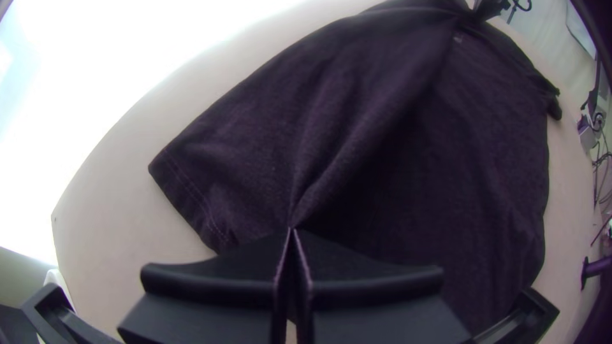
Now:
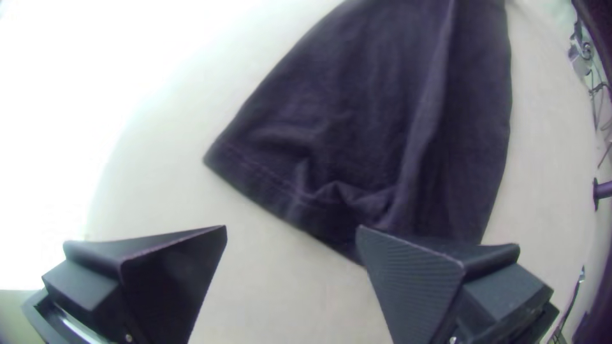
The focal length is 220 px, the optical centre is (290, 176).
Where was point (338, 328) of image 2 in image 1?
out of view
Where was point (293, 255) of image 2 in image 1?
hidden
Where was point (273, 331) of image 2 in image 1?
out of view
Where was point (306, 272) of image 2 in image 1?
hidden
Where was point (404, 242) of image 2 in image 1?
on the gripper
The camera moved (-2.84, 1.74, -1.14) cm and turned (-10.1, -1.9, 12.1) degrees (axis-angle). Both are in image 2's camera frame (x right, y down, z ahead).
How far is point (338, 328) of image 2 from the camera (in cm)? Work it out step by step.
Same point in image 1: out of view, so can't triangulate
Estimated depth ≈ 15.0 cm
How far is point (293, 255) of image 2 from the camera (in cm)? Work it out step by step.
Same point in image 1: hidden, so can't triangulate
Estimated depth ≈ 17.0 cm
